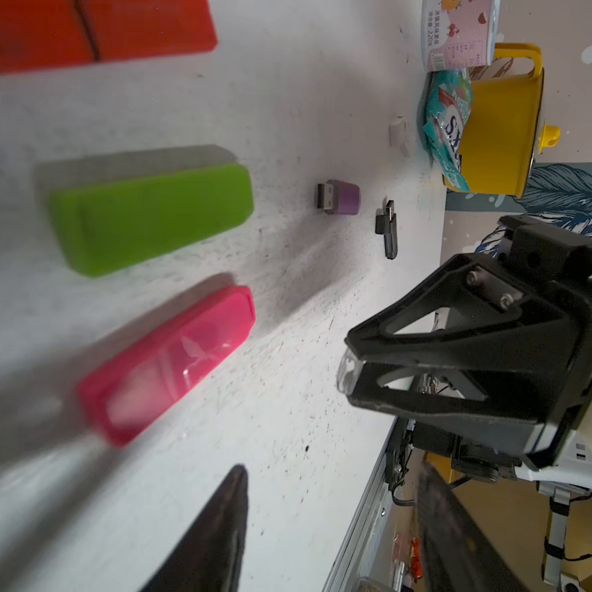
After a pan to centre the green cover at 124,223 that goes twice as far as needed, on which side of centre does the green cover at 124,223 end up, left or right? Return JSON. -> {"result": "right"}
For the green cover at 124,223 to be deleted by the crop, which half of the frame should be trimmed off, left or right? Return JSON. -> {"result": "left"}
